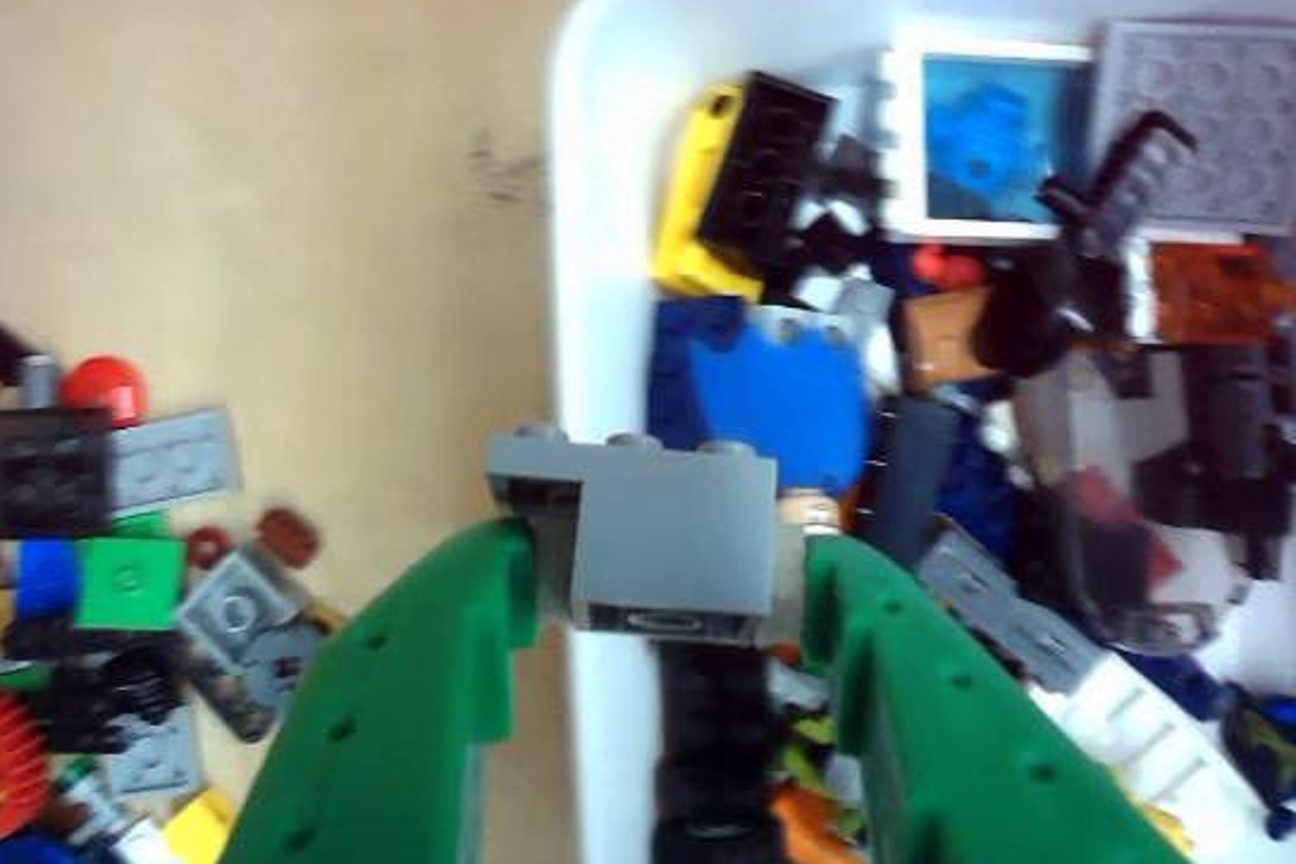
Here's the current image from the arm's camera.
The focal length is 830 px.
| width of the grey Lego brick seen at (175, 461) | 2.6 centimeters |
| the grey Lego brick seen at (175, 461) len | 3.6 centimeters |
| depth to the grey Lego brick seen at (175, 461) | 25.1 centimeters |
